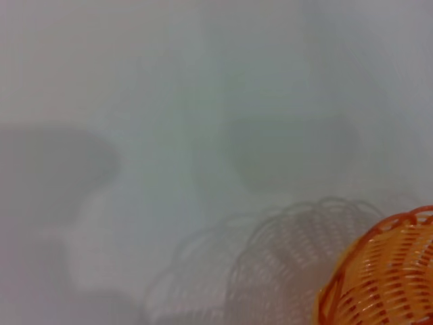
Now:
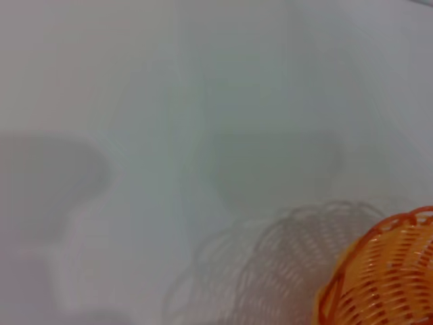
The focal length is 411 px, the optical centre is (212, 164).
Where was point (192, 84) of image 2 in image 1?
[217, 90]
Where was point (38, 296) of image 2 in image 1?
[88, 285]
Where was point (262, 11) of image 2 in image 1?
[282, 14]
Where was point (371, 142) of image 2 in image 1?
[390, 137]
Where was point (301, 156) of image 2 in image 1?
[321, 153]
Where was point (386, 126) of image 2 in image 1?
[405, 121]
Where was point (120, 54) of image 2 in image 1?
[152, 64]
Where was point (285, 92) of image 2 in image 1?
[306, 92]
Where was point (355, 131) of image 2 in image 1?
[374, 126]
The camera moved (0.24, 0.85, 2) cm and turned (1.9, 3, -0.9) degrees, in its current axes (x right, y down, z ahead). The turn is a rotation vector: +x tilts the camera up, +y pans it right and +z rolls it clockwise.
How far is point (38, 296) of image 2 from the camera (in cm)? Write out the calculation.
Same point in image 1: (88, 285)
Lens distortion: small
Without the rotation = (88, 285) rotated by (-1.9, -3, 0.9) degrees = (61, 300)
Parallax in x = 61 − 38 = 23 px
Pixels from centre = 61 − 212 = -151 px
Depth = (focal length × move right − pixels from centre × move ahead) / parallax = (411 × 0.24 − (-151) × 2) / 23 = (98.64 − (-302)) / 23 = 400.64 / 23 = 17.4 cm
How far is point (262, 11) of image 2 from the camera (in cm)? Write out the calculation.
Same point in image 1: (282, 14)
Lens distortion: small
Without the rotation = (282, 14) rotated by (-1.9, -3, 0.9) degrees = (262, 31)
Parallax in y = 31 − 11 = 20 px
Pixels from centre = 31 − 164 = -133 px
Depth = (focal length × move down − pixels from centre × move ahead) / parallax = (411 × 0.85 − (-133) × 2) / 20 = (349.35 − (-266)) / 20 = 615.35 / 20 = 30.8 cm
